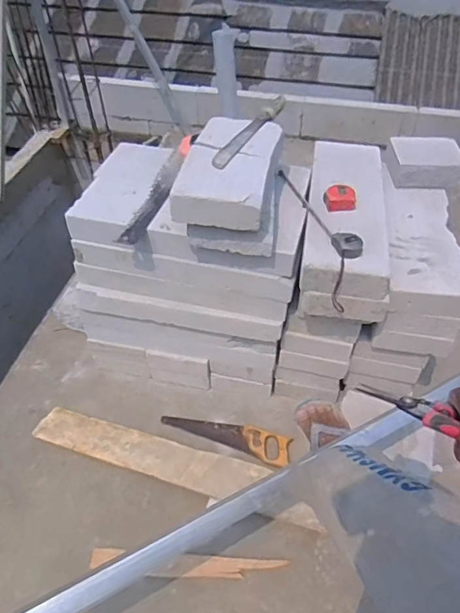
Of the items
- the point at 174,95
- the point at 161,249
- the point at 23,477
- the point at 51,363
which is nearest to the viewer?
the point at 161,249

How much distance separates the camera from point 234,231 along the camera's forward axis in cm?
110.1

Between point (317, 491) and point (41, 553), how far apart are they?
38.18 inches

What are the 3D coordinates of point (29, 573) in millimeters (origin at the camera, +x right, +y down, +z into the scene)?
(-519, 690, 1231)

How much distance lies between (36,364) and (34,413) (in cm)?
20.0

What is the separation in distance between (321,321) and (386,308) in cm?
19.2

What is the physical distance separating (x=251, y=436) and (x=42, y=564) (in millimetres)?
661

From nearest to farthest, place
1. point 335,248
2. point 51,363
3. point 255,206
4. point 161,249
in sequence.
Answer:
point 255,206 → point 335,248 → point 161,249 → point 51,363

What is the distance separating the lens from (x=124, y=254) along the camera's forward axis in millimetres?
1284

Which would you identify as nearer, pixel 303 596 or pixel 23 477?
pixel 303 596

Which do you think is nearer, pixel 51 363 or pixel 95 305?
pixel 95 305

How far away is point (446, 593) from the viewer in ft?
1.53

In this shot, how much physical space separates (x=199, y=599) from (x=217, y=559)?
0.10 meters

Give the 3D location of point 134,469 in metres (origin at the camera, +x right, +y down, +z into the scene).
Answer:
(-0.276, 0.470, 1.373)

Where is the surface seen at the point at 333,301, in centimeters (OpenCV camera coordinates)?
(25.0, -1.2, 114.9)

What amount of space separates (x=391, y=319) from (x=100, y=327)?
0.87 meters

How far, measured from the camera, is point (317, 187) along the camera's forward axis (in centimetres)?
133.4

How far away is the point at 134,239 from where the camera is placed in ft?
3.91

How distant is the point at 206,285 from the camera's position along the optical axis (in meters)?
1.28

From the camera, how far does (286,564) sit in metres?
1.22

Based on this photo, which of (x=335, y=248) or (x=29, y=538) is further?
(x=29, y=538)

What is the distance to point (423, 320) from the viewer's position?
48.02 inches

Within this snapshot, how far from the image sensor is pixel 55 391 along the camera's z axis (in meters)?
1.62
